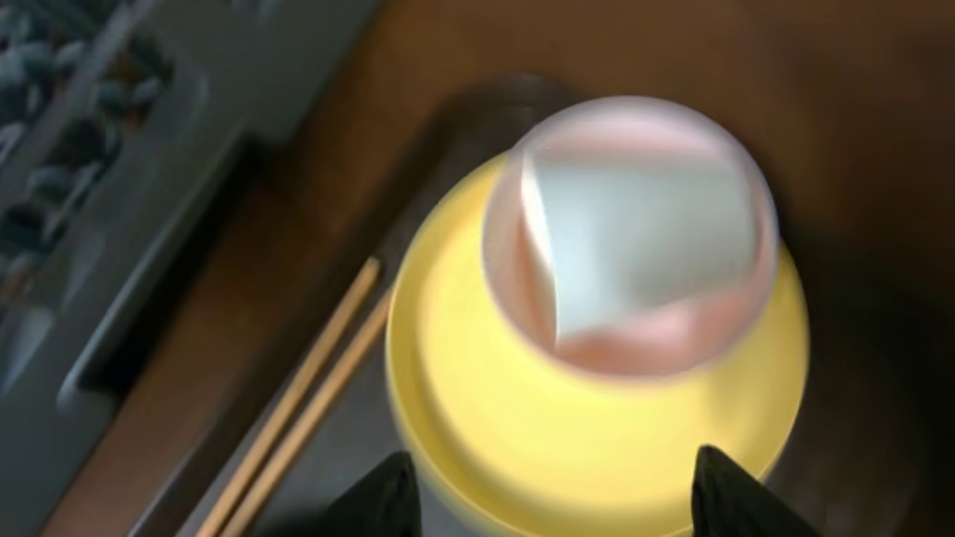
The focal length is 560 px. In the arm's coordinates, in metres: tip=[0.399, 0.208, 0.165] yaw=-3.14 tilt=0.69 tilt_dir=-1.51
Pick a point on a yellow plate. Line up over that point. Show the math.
Yellow plate: at (555, 449)
Where the gripper would land: (561, 462)
Error right in the picture ~ -0.003 m
Error up in the picture ~ 0.006 m
Picture right, in the arm's axes = (cos(yaw), sin(yaw)) = (cos(-3.14), sin(-3.14)) = (-1.000, -0.002)
Picture up, in the arm's axes = (-sin(yaw), cos(yaw)) = (0.002, -1.000)
Move = error right * picture right + error up * picture up = -0.003 * (-1.000, -0.002) + 0.006 * (0.002, -1.000) = (0.003, -0.006) m
New position = tip + move = (0.399, 0.208) + (0.003, -0.006) = (0.402, 0.202) m
Length of the move = sqrt(0.003**2 + (-0.006)**2) = 0.007 m
Lined up before moving (within 0.02 m)? 0.007 < 0.02, so yes
